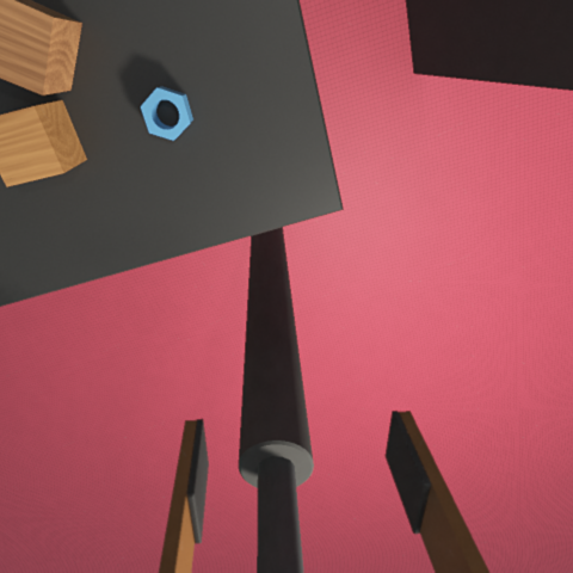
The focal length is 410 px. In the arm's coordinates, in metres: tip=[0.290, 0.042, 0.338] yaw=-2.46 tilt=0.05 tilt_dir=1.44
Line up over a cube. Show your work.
Cube: pixel (24, 44)
Where the gripper would land: (272, 181)
Offset right in the picture ≈ -0.154 m
Offset up in the picture ≈ 0.102 m
Picture right, in the arm's axes = (cos(yaw), sin(yaw)) = (cos(-2.46), sin(-2.46)) = (-0.777, -0.630)
Picture up, in the arm's axes = (-sin(yaw), cos(yaw)) = (0.630, -0.777)
Move = offset right * picture right + offset up * picture up = -0.154 * (-0.777, -0.630) + 0.102 * (0.630, -0.777) = (0.184, 0.018) m
Goal = tip + move = (0.290, 0.042) + (0.184, 0.018) = (0.474, 0.060) m
Length of the move = sqrt(0.184^2 + 0.018^2) = 0.185 m
Lined up already (within 0.02 m)? 0.185 >= 0.02, so no
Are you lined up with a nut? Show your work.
Nut: pixel (155, 121)
Where the gripper would land: (272, 181)
Offset right in the picture ≈ -0.088 m
Offset up in the picture ≈ 0.051 m
Picture right, in the arm's axes = (cos(yaw), sin(yaw)) = (cos(-2.46), sin(-2.46)) = (-0.777, -0.630)
Picture up, in the arm's axes = (-sin(yaw), cos(yaw)) = (0.630, -0.777)
Move = offset right * picture right + offset up * picture up = -0.088 * (-0.777, -0.630) + 0.051 * (0.630, -0.777) = (0.101, 0.016) m
Goal = tip + move = (0.290, 0.042) + (0.101, 0.016) = (0.391, 0.058) m
Length of the move = sqrt(0.101^2 + 0.016^2) = 0.102 m
Lined up (within 0.02 m)? 0.102 >= 0.02, so no
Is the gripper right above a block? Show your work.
Block: pixel (31, 142)
Where the gripper would land: (272, 181)
Offset right in the picture ≈ -0.168 m
Offset up in the picture ≈ 0.044 m
Picture right, in the arm's axes = (cos(yaw), sin(yaw)) = (cos(-2.46), sin(-2.46)) = (-0.777, -0.630)
Picture up, in the arm's axes = (-sin(yaw), cos(yaw)) = (0.630, -0.777)
Move = offset right * picture right + offset up * picture up = -0.168 * (-0.777, -0.630) + 0.044 * (0.630, -0.777) = (0.158, 0.072) m
Goal = tip + move = (0.290, 0.042) + (0.158, 0.072) = (0.448, 0.114) m
Length of the move = sqrt(0.158^2 + 0.072^2) = 0.174 m
Lined up (within 0.02 m)? 0.174 >= 0.02, so no
